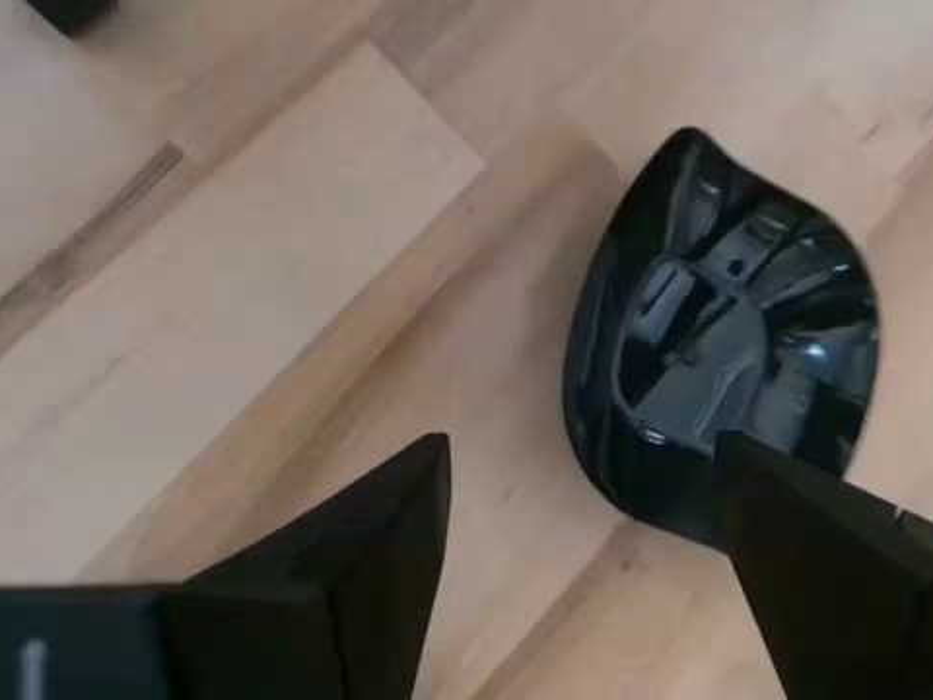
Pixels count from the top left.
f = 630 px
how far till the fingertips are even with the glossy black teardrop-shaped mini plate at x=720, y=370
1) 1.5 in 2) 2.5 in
1
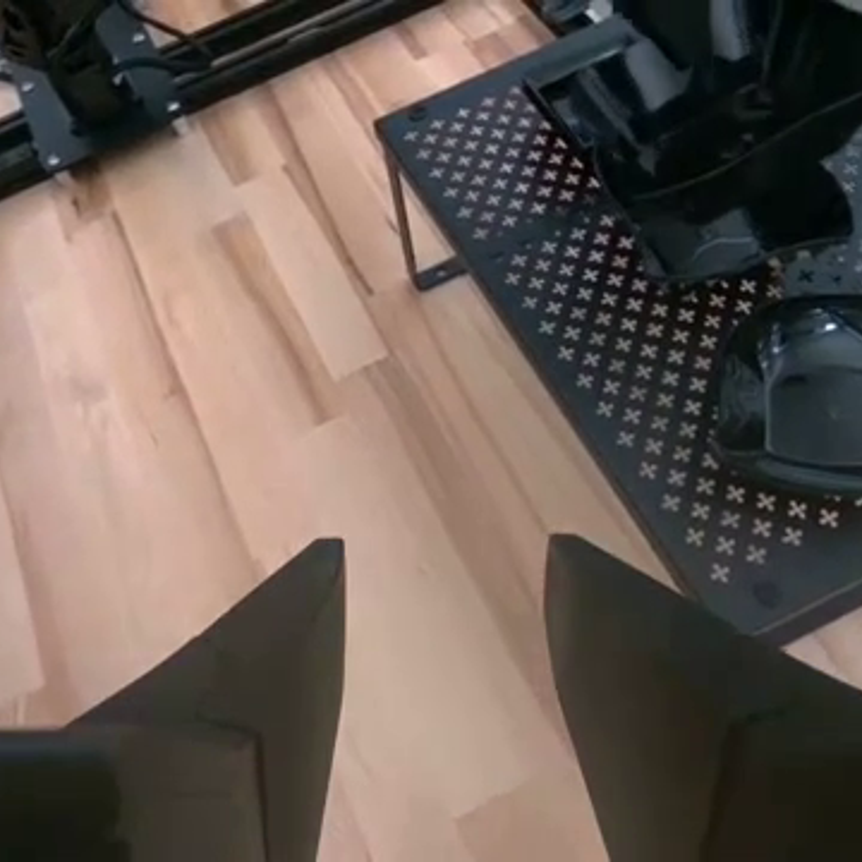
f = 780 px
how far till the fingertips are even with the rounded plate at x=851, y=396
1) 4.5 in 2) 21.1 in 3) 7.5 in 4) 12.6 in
3
